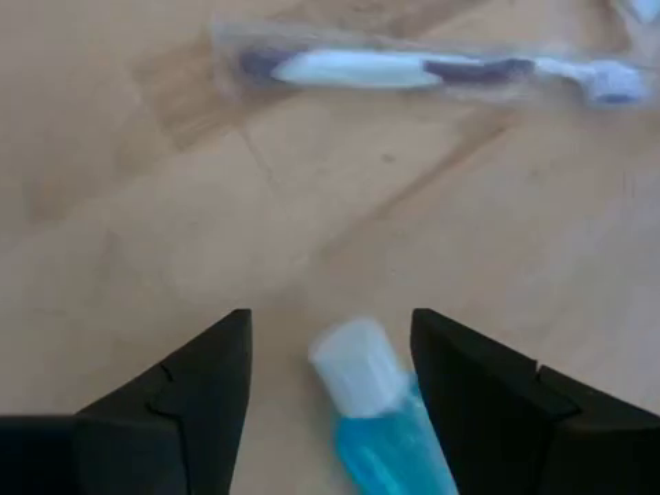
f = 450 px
(1) In the wrist camera image, what side-to-side and up-down translation aligns the tool tip with the white cap at <355, 359>, in inches? Use a full sentence.
Solution: In the wrist camera view, aligning the jaws with the white cap at <355, 359> takes a move of 0.3 inches to the right and 0.6 inches down.
